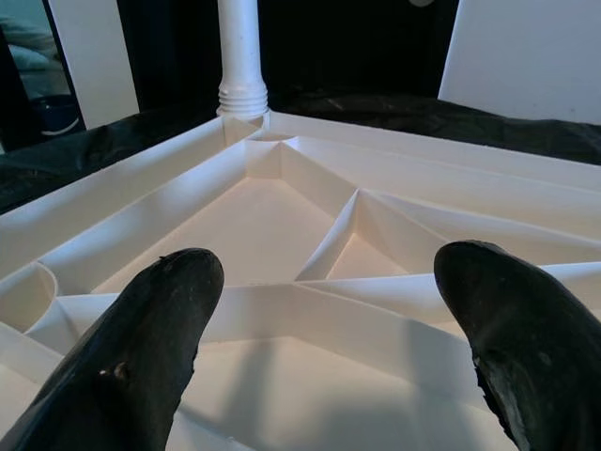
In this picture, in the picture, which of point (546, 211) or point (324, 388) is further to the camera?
point (546, 211)

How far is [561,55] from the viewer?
0.491 m

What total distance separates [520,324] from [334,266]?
5.87 inches

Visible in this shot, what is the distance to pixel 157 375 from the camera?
68mm

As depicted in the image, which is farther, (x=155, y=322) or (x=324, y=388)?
(x=324, y=388)

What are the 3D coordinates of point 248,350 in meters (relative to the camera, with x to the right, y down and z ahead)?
(-0.023, 0.058, 0.168)

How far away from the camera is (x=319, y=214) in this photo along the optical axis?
10.41 inches

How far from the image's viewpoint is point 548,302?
0.067 meters

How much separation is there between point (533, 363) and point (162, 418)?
68mm

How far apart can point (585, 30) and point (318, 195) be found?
1.478ft

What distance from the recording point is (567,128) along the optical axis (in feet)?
1.436

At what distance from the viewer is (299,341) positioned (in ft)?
0.570

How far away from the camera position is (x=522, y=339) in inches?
2.68

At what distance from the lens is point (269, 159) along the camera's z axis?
1.001ft

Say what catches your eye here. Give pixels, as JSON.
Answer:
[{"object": "ribbed underside", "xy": [310, 235]}]

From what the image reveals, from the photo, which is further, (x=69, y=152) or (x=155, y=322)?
(x=69, y=152)

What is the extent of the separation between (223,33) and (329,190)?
0.634 feet

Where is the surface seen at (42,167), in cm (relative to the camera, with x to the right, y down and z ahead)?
(-19.9, -4.0, 29.1)
